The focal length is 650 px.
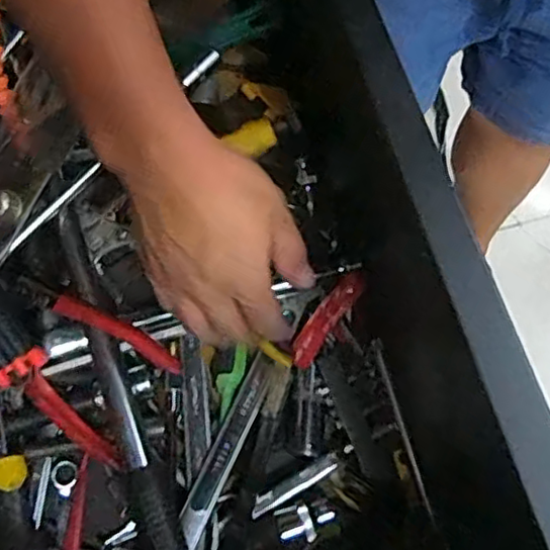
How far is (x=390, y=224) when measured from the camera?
1.639ft

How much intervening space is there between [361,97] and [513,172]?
1.314 feet

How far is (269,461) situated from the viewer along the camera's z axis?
0.463 m

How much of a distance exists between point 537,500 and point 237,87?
38.3 cm

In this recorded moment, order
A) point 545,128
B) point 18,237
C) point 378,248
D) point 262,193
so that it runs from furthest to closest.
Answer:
point 545,128 → point 378,248 → point 18,237 → point 262,193

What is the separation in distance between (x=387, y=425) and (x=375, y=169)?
0.625ft

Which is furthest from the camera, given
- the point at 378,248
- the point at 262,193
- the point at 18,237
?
the point at 378,248

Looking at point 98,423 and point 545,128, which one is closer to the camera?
point 98,423

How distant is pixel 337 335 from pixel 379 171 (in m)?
0.132

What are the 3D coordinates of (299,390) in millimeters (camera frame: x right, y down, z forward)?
(17, 81, 477)

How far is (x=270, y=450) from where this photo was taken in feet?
1.524

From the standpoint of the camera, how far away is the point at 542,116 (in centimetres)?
64.2

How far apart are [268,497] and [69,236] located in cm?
22.4

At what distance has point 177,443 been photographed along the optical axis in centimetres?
46.6

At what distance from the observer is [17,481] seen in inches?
16.74

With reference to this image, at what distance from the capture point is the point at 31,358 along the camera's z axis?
42.1cm

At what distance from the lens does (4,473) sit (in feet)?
1.389

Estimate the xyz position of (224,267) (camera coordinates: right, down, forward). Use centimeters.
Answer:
(-2.8, -0.5, 35.5)

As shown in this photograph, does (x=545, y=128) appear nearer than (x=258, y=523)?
No

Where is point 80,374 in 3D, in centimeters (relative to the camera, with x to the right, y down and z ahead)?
(-13.7, 6.9, 46.3)

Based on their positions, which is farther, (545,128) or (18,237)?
(545,128)

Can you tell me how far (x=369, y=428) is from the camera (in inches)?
18.77
